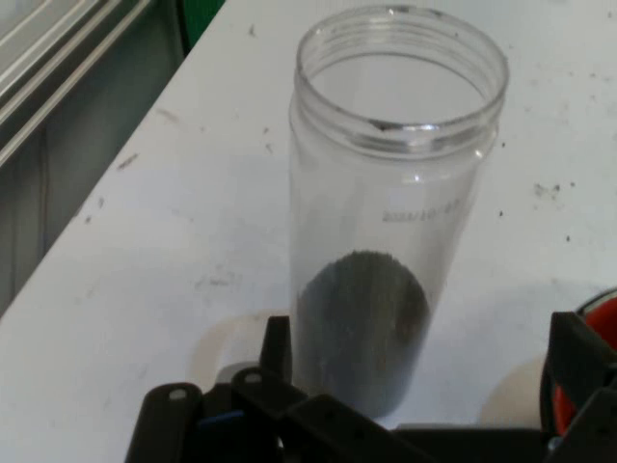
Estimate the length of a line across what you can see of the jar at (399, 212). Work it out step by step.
Physical span ≈ 5.8 cm
Edges: (291, 190), (462, 225)
Span in pixels = sqrt((462 - 291)^2 + (225 - 190)^2) = 175 px
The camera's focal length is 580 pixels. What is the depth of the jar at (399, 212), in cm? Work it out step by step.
Distance = focal length * physical span / span in pixels = 580 * 5.8 / 175 = 19.2 cm
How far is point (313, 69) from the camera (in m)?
0.186
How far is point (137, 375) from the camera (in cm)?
30.0
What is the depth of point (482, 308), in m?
0.330
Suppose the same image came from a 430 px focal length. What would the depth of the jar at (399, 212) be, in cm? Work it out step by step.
Distance = focal length * physical span / span in pixels = 430 * 5.8 / 175 = 14.3 cm
